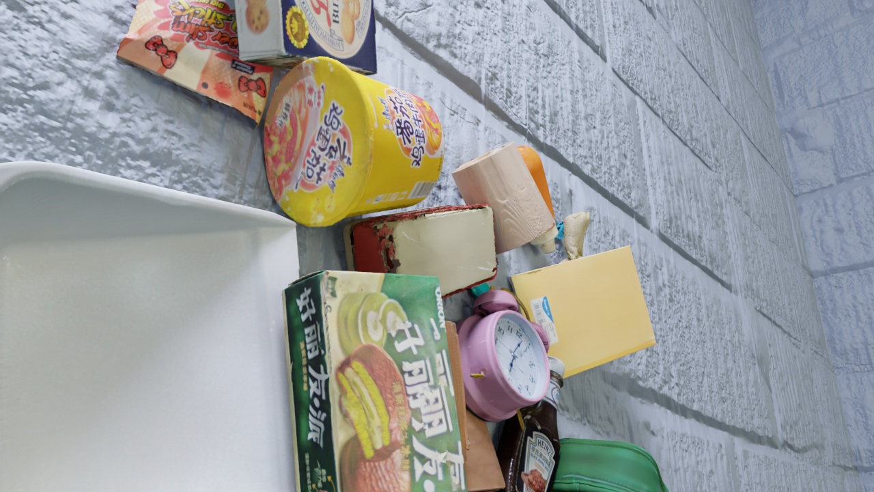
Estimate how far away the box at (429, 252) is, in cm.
62.3
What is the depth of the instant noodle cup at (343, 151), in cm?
55.2
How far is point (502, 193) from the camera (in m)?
0.686
